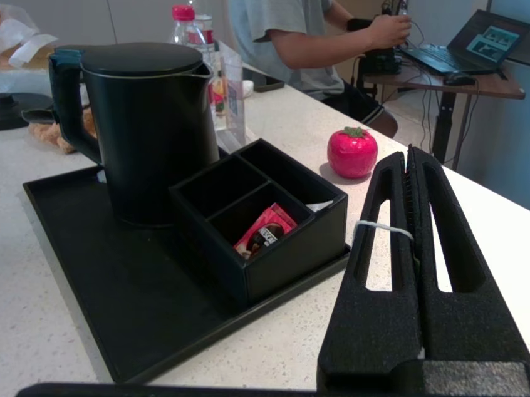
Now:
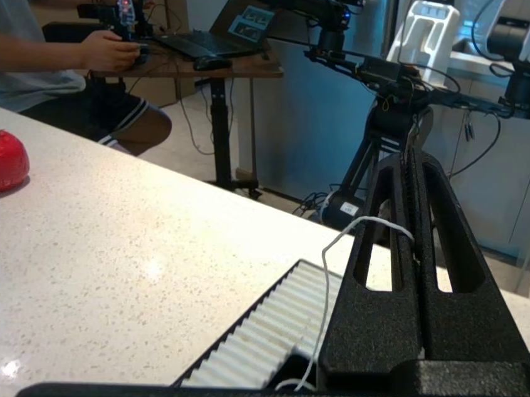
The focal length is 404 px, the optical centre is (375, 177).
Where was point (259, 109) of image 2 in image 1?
[470, 124]
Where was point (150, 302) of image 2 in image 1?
[516, 308]
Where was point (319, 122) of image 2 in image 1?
out of view
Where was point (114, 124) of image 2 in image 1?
hidden
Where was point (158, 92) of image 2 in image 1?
hidden
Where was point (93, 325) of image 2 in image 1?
hidden
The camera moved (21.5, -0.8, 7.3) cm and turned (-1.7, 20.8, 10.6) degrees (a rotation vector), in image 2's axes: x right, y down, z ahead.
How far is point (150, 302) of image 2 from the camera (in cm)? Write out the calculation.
In image 1: (516, 308)
Lens distortion: small
Corrected for the turn = (516, 308) rotated by (1.7, -20.8, -10.6) degrees = (383, 274)
Disparity in x = 383 - 150 = 233 px
Pixels from centre = 383 - 375 = 8 px
Depth = (focal length × move right - pixels from centre × move ahead) / disparity = (404 × 21.5 - 8 × 7.3) / 233 = (8686 - 58.4) / 233 = 8627.6 / 233 = 37.0 cm
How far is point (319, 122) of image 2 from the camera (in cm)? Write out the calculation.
In image 1: out of view, so can't triangulate
Depth by eye ≈ 166.0 cm
